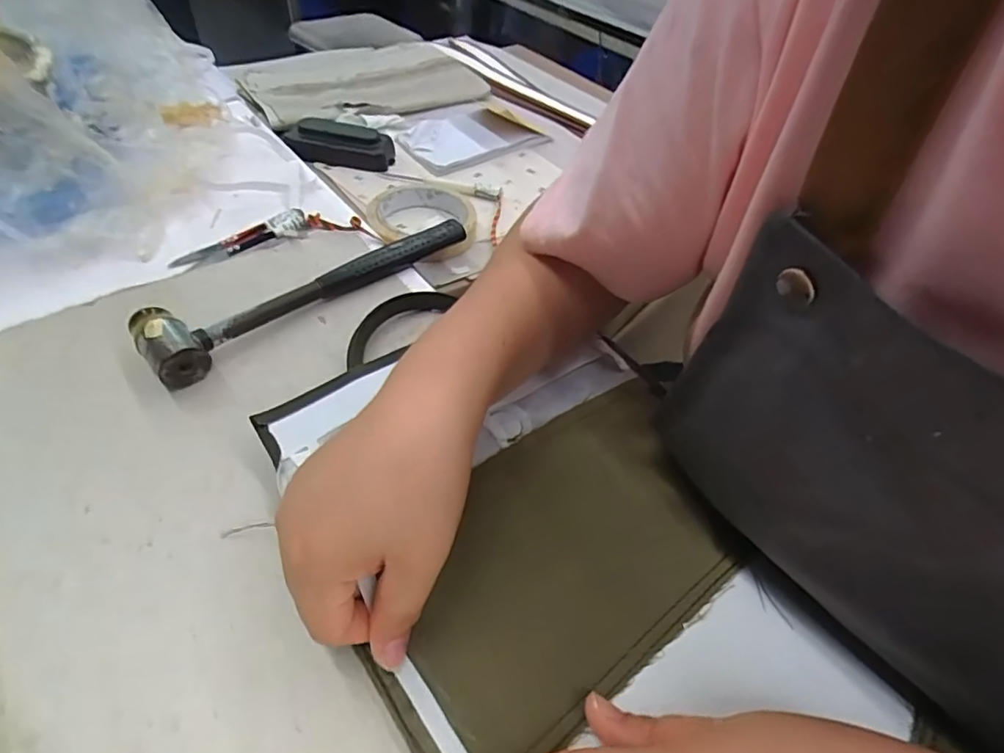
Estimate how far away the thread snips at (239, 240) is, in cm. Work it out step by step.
Edge pixels: (170, 263), (307, 217)
Actual size parallel to the image plane ≈ 11.3 cm
Size in the image = √((307 - 170)² + (263 - 217)²) = 145 px
Focal length ≈ 550 px
Depth = focal length × actual size / size in the image = 550 × 11.3 / 145 = 42.9 cm
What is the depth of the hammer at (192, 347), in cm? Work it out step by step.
Edge pixels: (129, 335), (465, 236)
Actual size parallel to the image plane ≈ 25.0 cm
Size in the image = √((465 - 129)² + (335 - 236)²) = 350 px
Depth = focal length × actual size / size in the image = 550 × 25.0 / 350 = 39.3 cm
